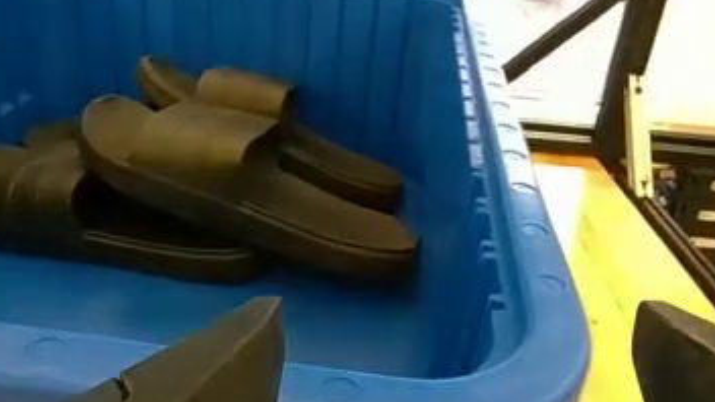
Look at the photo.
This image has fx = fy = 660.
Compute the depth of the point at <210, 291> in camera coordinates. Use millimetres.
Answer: 477 millimetres
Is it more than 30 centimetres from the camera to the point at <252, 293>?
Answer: yes
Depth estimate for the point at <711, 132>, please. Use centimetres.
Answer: 89.5 centimetres
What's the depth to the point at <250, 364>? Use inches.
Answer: 3.4 inches
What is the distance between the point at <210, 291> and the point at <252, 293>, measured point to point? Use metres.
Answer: 0.030 metres
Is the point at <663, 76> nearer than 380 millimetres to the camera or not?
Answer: no
